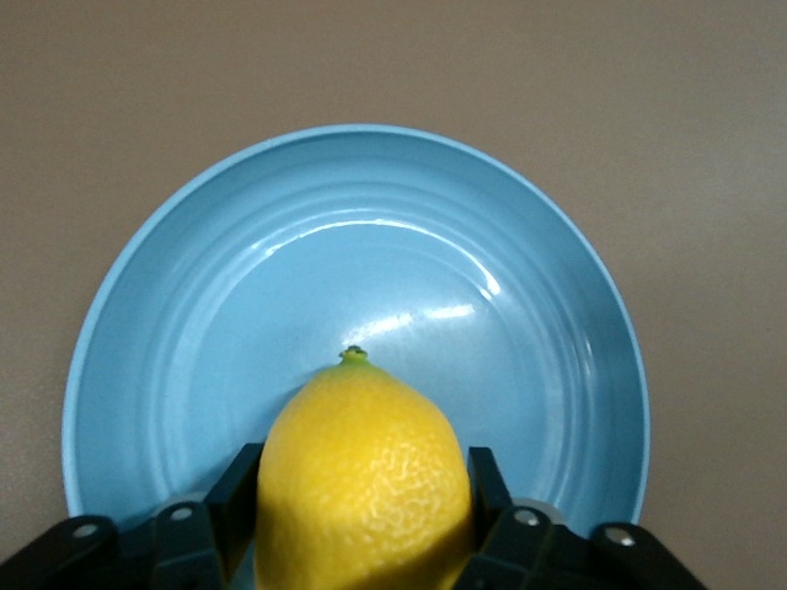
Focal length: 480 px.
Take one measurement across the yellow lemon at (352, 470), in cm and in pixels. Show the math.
Actual size: about 5.6 cm
Opposite edges: (258, 470), (466, 470)
Apparent size = 466 - 258 = 208 px
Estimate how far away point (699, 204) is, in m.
0.251
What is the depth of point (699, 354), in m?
0.228
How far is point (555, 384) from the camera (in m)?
0.192
